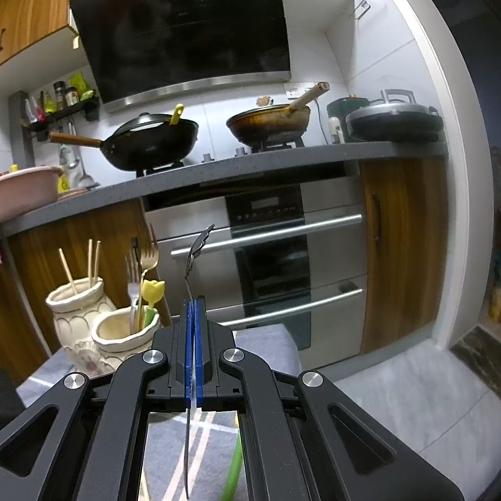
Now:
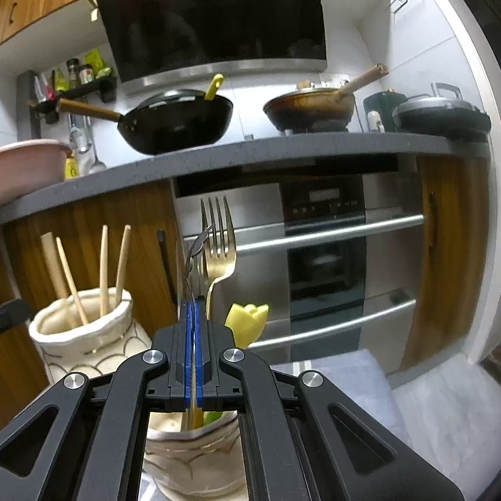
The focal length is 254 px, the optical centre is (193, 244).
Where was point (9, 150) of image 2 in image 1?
[12, 177]
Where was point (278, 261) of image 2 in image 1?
[228, 258]
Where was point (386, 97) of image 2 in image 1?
[346, 103]
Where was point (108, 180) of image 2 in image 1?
[91, 200]
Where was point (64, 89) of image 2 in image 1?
[52, 110]
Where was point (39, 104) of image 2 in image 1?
[30, 124]
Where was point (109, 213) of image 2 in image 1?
[93, 225]
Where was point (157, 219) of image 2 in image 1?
[130, 229]
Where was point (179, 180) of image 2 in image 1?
[147, 197]
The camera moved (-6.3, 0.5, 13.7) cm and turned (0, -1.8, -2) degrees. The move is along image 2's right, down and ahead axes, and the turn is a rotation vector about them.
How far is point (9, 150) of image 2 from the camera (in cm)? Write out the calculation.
Same point in image 1: (12, 177)
Lens distortion: too large to triangulate
Depth by eye ~ 40.8 cm
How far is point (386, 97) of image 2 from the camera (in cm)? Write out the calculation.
Same point in image 1: (346, 103)
Lens distortion: too large to triangulate
Depth by eye ~ 66.8 cm
